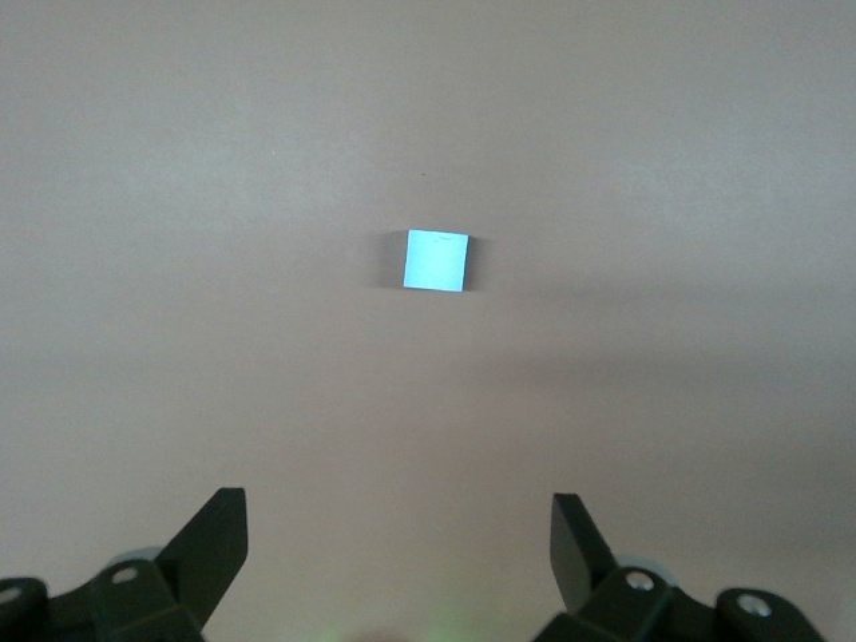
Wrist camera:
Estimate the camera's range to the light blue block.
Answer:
539 mm
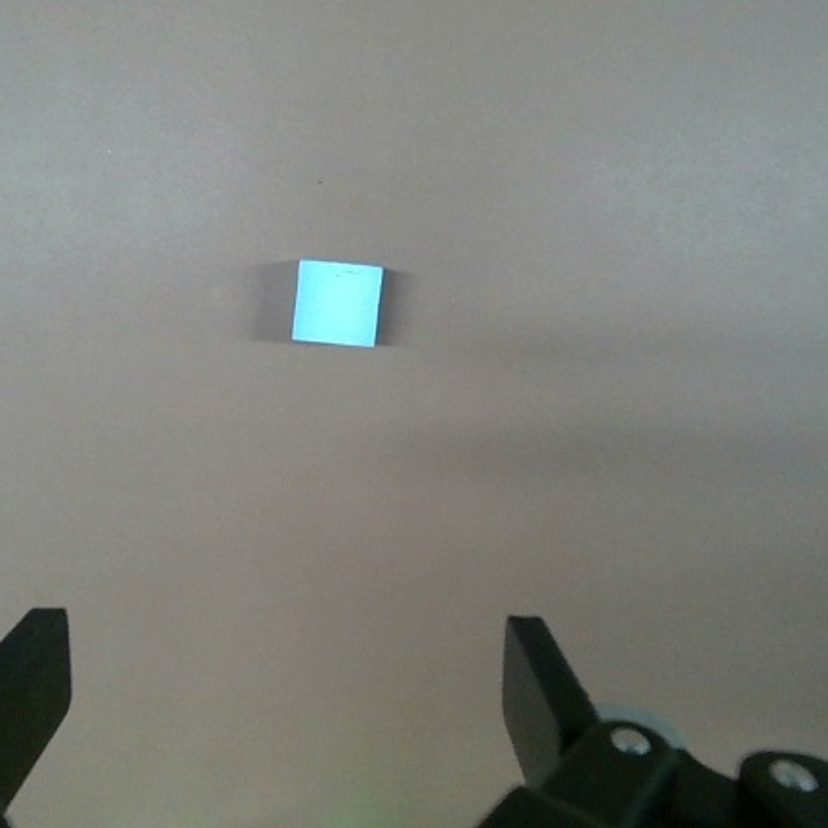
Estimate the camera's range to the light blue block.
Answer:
545 mm
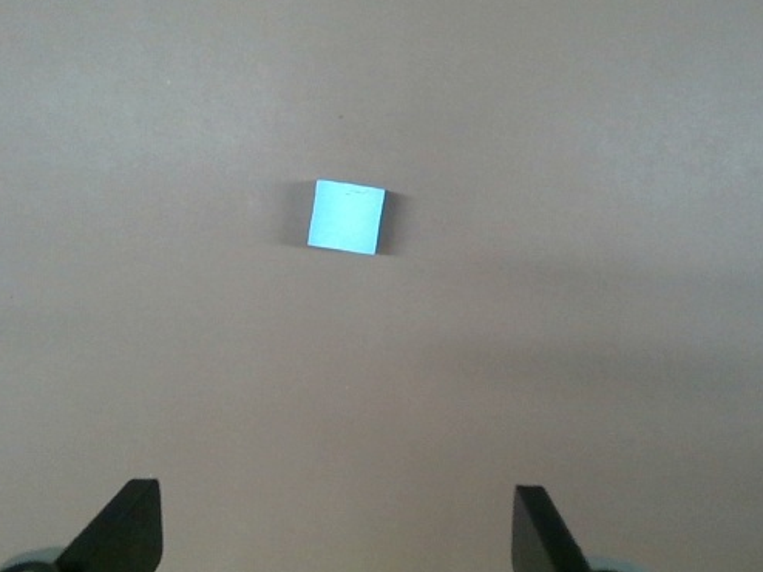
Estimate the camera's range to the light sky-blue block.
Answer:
537 mm
